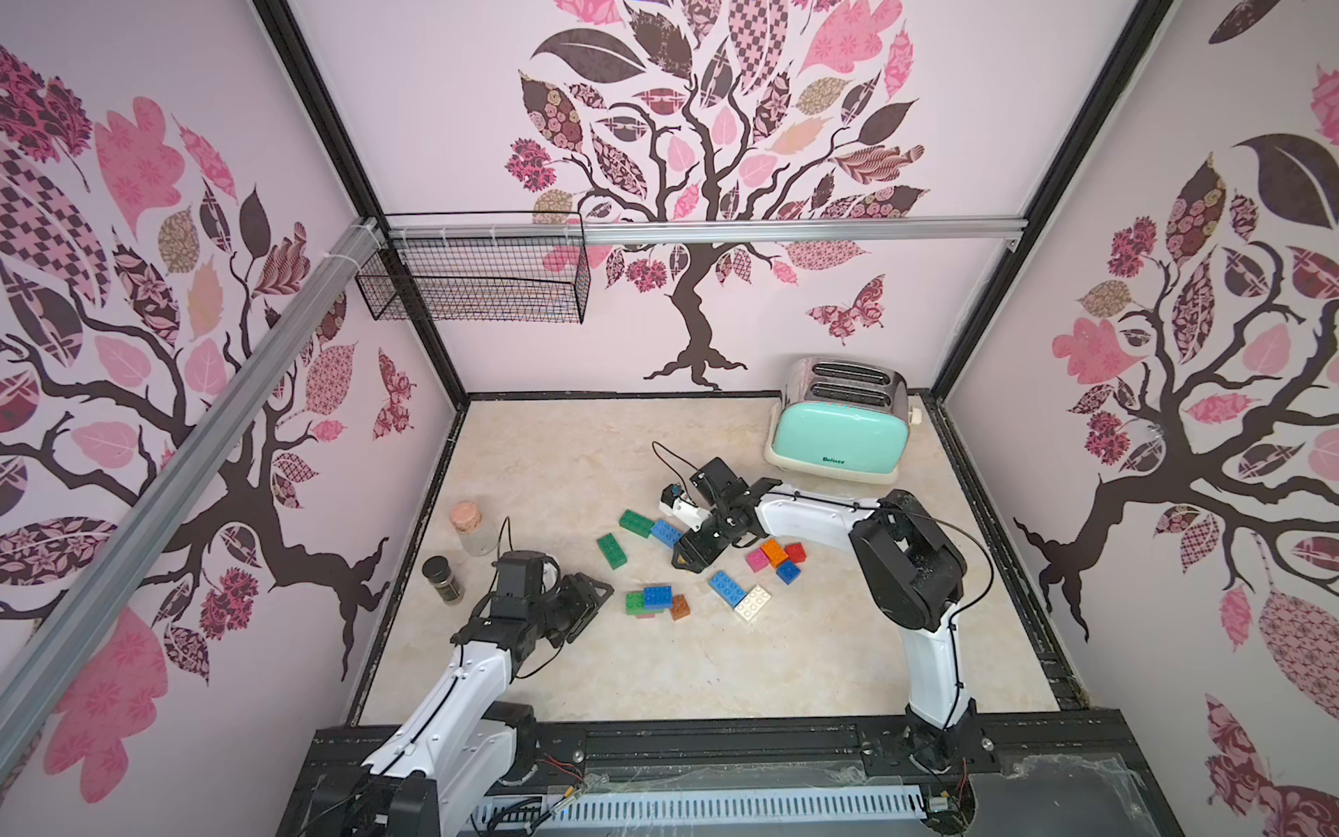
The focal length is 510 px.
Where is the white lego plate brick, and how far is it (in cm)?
(752, 602), 88.6 cm
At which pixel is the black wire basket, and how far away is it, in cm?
(531, 283), 83.2 cm
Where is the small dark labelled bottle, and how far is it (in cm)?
(436, 568), 83.8 cm
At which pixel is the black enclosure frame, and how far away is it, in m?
(326, 791), 0.405 m
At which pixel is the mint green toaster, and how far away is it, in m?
(846, 420), 0.957 m
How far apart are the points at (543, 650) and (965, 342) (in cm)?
108.3
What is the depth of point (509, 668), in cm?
59.4
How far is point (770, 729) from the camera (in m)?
0.78
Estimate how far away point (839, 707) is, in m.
0.80
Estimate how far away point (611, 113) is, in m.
0.81
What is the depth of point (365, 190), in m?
0.86
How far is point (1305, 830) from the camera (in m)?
0.56
